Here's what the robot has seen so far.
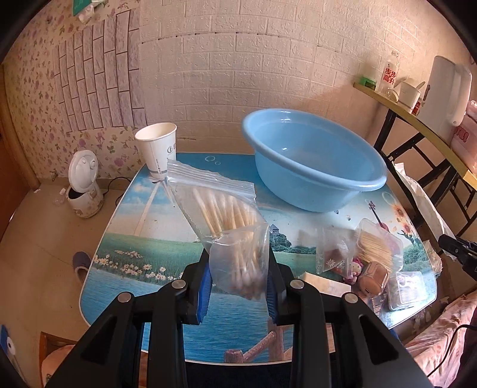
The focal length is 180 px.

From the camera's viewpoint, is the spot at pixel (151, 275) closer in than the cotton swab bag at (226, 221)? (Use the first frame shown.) No.
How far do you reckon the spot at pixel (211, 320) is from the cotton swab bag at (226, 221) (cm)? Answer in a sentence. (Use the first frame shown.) The actual distance between the spot at pixel (211, 320) and the cotton swab bag at (226, 221) is close to 12.1 cm.
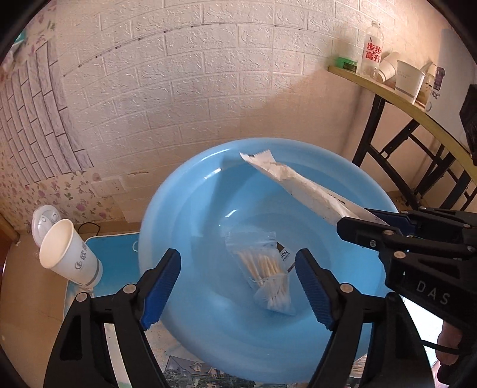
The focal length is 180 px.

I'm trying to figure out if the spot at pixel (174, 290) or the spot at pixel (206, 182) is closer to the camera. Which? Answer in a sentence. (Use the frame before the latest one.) Depth-wise, of the spot at pixel (174, 290) and the spot at pixel (206, 182), the nearer is the spot at pixel (174, 290).
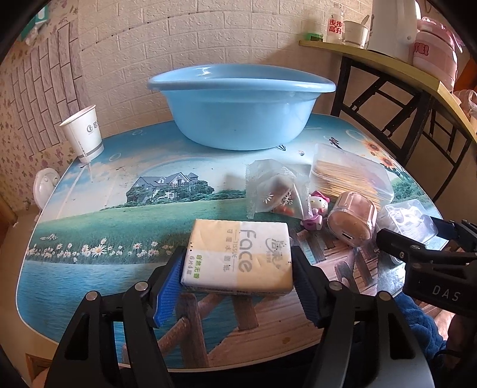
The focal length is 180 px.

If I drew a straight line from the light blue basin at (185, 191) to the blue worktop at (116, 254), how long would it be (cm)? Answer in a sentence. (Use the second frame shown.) The straight-line distance between the light blue basin at (185, 191) and the blue worktop at (116, 254) is 15.4 cm.
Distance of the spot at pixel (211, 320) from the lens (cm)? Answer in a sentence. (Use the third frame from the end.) Measured from the camera, the spot at pixel (211, 320) is 15.7 cm away.
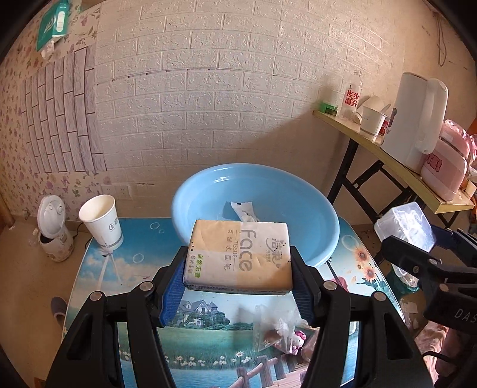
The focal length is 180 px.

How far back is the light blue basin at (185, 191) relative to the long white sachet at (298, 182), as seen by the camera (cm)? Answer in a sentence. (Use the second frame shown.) The camera's distance to the light blue basin at (185, 191) is greater than its distance to the long white sachet at (298, 182) by 2.5 cm.
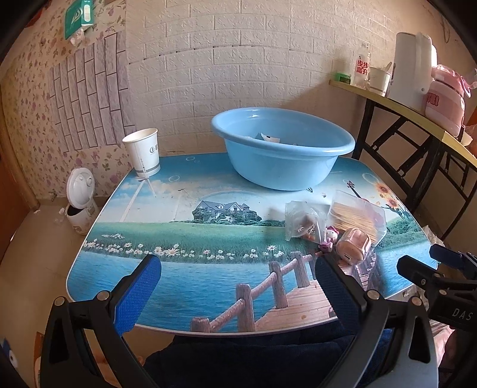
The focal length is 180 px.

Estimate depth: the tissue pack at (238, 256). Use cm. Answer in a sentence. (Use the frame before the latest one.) The distance from the camera to the tissue pack at (238, 256) is 10.1 cm.
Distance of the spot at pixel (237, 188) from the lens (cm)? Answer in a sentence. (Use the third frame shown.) Seen from the camera, the spot at pixel (237, 188) lies at a depth of 17.4 cm.
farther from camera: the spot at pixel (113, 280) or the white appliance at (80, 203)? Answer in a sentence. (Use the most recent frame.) Measured from the camera, the farther of the spot at pixel (113, 280) and the white appliance at (80, 203) is the white appliance at (80, 203).
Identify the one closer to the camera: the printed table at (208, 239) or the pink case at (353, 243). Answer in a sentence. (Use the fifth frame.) The printed table at (208, 239) and the pink case at (353, 243) differ in depth, and the closer of them is the pink case.
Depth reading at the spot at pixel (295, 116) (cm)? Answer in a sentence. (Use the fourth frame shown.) From where the picture was taken, the spot at pixel (295, 116) is about 63.7 cm away.
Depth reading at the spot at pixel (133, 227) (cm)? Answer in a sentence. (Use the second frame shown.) The distance between the lens and the spot at pixel (133, 227) is 85.2 cm.
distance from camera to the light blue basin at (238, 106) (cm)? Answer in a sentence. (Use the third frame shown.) Seen from the camera, the light blue basin at (238, 106) lies at a depth of 15.4 cm.
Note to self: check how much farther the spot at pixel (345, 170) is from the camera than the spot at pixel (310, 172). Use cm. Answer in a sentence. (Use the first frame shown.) The spot at pixel (345, 170) is farther from the camera than the spot at pixel (310, 172) by 14.2 cm.
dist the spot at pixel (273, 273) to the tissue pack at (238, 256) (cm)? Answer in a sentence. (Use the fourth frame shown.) The direct distance between the spot at pixel (273, 273) and the tissue pack at (238, 256) works out to 2.2 cm.
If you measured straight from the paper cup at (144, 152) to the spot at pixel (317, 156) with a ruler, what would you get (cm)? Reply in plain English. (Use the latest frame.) Straight-line distance, the paper cup at (144, 152) to the spot at pixel (317, 156): 28.8 cm.
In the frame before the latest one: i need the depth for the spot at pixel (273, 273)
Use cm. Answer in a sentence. Along the camera's viewing axis, the spot at pixel (273, 273) is 9.5 cm out.
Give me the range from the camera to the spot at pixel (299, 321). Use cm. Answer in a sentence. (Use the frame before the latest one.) Looking through the camera, the spot at pixel (299, 321) is about 21.0 cm away.
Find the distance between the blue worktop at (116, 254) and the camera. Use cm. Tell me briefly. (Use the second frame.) The blue worktop at (116, 254) sits 21.9 cm from the camera.
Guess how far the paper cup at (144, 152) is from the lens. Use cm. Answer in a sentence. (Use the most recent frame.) Along the camera's viewing axis, the paper cup at (144, 152) is 30.0 cm out.
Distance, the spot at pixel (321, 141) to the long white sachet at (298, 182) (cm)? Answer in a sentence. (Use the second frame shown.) The estimated distance from the long white sachet at (298, 182) to the spot at pixel (321, 141) is 59.2 cm.
